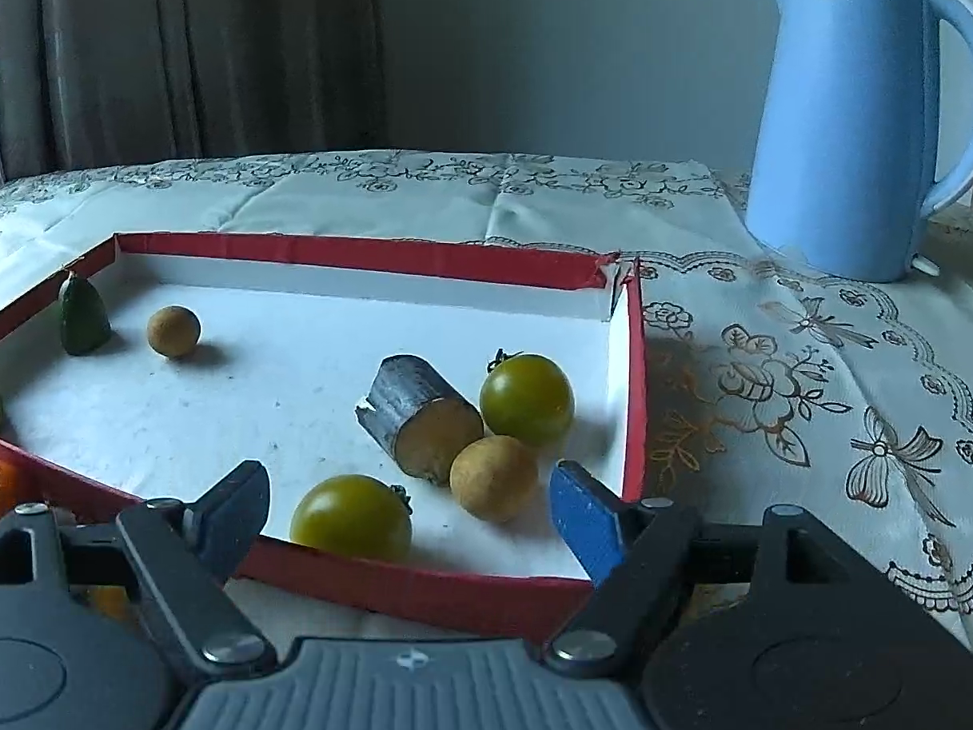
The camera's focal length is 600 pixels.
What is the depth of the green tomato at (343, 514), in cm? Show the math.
True size ≈ 3.4 cm
Edges: (295, 510), (411, 521)
Size in pixels = √((411 - 295)² + (521 - 510)²) = 117 px
Depth = focal length · true size / size in pixels = 600 · 3.4 / 117 = 17.4 cm
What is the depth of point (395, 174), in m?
0.542
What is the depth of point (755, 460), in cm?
21.0
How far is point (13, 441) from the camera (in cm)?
23.3
